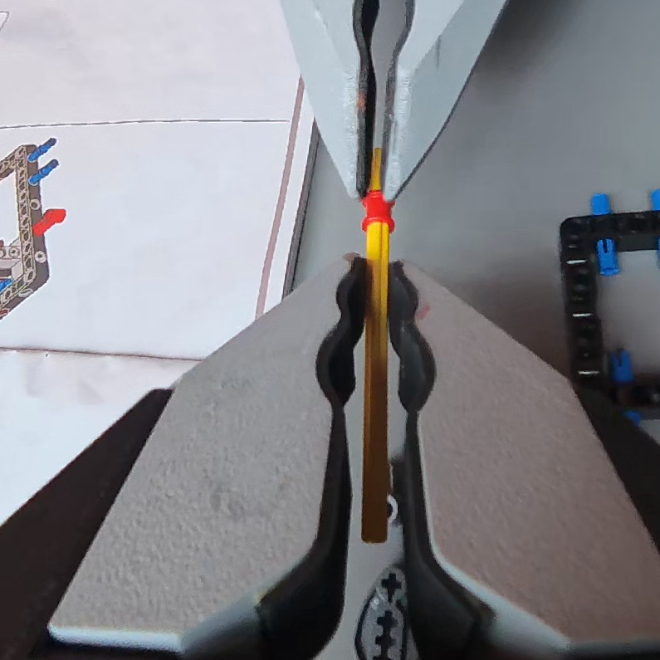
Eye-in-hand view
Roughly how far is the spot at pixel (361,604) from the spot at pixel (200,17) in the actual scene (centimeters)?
21.0 centimeters
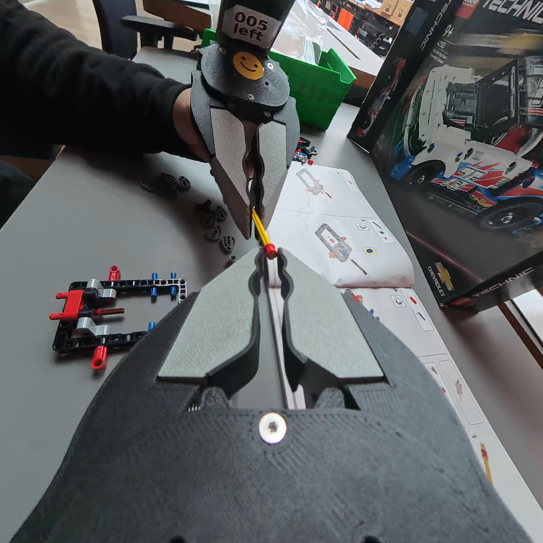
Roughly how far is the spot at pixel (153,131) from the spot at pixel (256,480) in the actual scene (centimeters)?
31.9 centimeters
